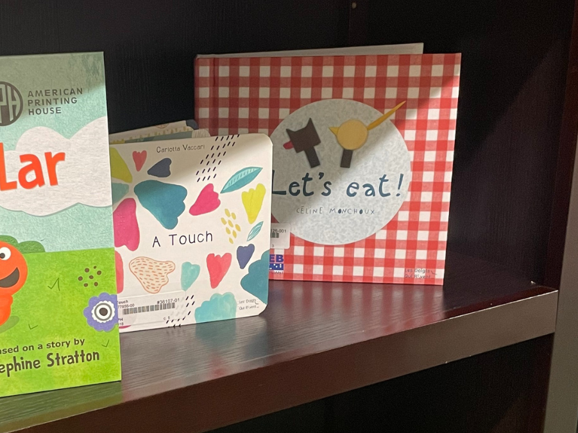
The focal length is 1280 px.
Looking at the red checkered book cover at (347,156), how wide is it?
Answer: 8.7 inches.
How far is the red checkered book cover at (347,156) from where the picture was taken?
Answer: 40.0 inches.
